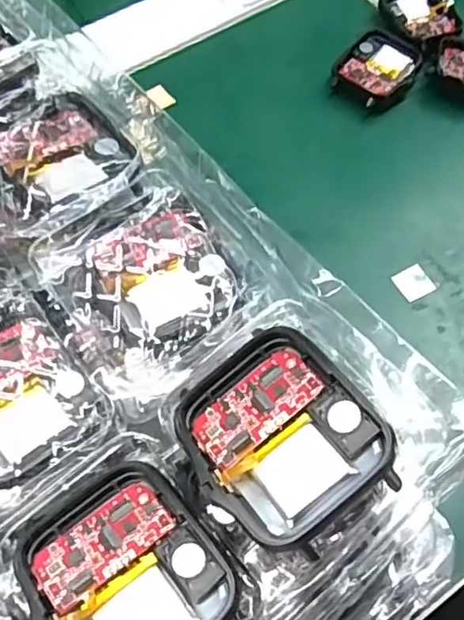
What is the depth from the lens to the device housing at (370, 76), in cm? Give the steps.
Opposite edges: (344, 52), (410, 89)
Real size across the line of sight ≈ 4.0 cm
Apparent size = √((410 - 344)² + (89 - 52)²) = 76 px
Focal length ≈ 590 px
Depth = focal length · real size / apparent size = 590 · 4.0 / 76 = 31.1 cm
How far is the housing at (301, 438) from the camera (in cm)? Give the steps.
Opposite edges: (266, 330), (398, 491)
Real size across the line of sight ≈ 4.6 cm
Apparent size = √((398 - 266)² + (491 - 330)²) = 208 px
Depth = focal length · real size / apparent size = 590 · 4.6 / 208 = 13.0 cm
